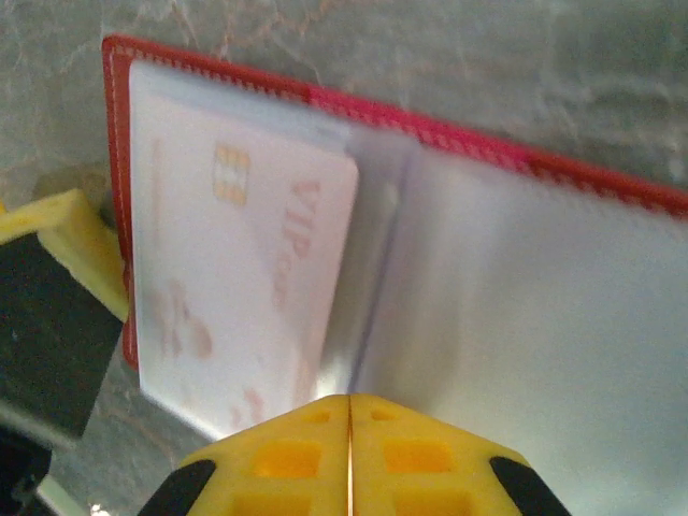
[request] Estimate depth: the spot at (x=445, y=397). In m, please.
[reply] 0.086
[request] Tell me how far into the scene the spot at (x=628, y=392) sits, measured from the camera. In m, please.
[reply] 0.071
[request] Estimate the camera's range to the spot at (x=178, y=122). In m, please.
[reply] 0.086
